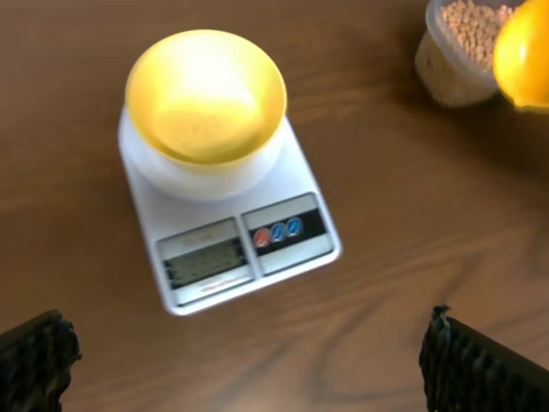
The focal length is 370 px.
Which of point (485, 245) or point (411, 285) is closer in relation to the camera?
point (411, 285)

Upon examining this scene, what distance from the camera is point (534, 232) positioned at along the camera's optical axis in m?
0.375

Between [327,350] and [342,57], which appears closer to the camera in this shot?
[327,350]

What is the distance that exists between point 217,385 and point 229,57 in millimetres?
262

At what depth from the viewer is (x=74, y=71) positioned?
36.1 centimetres

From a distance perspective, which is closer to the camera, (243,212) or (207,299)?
(207,299)

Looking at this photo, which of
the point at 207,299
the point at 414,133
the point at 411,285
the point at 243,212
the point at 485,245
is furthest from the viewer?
the point at 414,133

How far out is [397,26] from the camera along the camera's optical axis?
0.442 meters

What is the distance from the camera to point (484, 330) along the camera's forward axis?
1.097ft

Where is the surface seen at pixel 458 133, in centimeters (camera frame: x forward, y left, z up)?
(40.2, -19.2, 7.6)

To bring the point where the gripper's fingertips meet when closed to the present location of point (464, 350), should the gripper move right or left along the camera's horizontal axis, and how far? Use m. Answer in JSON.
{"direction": "right", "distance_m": 0.049}

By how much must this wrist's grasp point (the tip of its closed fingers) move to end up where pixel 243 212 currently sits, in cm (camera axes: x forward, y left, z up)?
(22.0, 2.0, 2.9)

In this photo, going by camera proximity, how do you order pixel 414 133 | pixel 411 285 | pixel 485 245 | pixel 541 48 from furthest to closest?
pixel 414 133, pixel 485 245, pixel 411 285, pixel 541 48

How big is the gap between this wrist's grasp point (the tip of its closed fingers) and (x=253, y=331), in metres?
0.221

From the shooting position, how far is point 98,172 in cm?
32.9

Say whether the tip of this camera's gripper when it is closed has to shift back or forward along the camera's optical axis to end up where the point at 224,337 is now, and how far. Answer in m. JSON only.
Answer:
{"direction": "forward", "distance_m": 0.204}

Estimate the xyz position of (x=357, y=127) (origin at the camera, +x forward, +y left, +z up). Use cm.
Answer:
(38.6, -8.4, 8.0)

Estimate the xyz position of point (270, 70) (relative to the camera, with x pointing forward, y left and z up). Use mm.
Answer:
(292, 4, 106)

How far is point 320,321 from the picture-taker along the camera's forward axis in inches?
12.42

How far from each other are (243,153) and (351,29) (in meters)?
0.231

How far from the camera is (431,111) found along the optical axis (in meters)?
0.407

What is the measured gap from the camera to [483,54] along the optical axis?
1.177ft

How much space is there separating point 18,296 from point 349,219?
290 millimetres

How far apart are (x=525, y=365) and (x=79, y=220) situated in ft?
1.065

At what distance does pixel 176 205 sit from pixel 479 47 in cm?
31.8

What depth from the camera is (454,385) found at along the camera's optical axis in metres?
0.088

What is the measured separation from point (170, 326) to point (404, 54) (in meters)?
0.379
